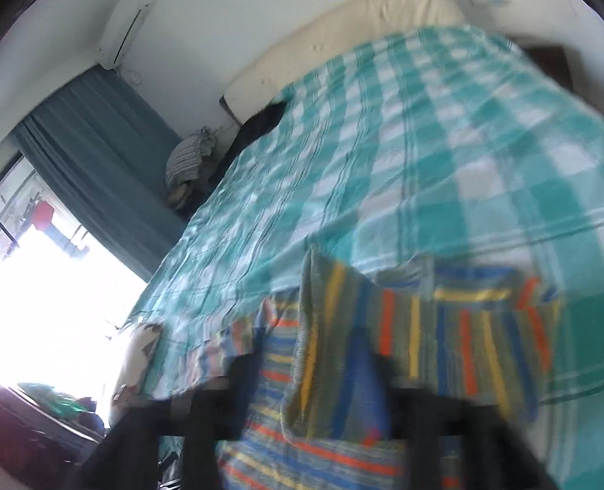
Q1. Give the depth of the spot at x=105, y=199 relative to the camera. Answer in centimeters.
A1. Looks like 150.3 cm.

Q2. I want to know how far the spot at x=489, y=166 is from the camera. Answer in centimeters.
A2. Somewhere near 30.0 cm.

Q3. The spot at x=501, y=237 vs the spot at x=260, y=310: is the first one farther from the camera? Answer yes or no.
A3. no

